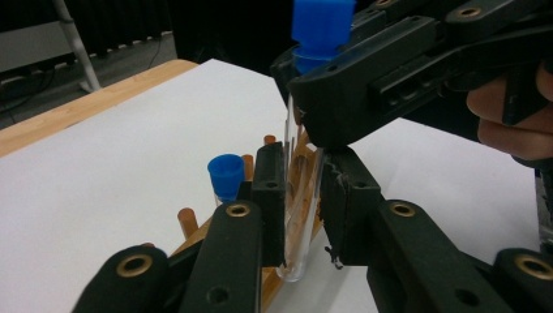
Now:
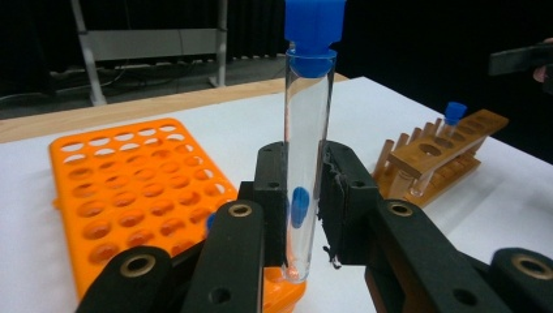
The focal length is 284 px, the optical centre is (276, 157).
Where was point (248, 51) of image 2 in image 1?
[125, 37]
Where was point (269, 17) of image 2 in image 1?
out of view
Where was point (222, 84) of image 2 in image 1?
[97, 87]
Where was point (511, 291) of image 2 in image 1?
on the gripper
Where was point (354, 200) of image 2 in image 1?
on the gripper
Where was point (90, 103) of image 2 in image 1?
out of view
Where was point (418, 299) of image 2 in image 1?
on the gripper
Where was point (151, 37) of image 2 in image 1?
out of view
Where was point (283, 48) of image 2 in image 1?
[167, 24]
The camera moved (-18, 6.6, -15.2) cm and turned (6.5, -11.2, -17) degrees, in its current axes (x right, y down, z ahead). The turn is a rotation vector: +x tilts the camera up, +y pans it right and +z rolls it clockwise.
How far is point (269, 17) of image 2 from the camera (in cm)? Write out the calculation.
Same point in image 1: out of view, so can't triangulate
Estimated depth ≈ 242.4 cm
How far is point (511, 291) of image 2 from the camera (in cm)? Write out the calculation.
Same point in image 1: it moves with the camera, so can't triangulate
Estimated depth ≈ 5.4 cm
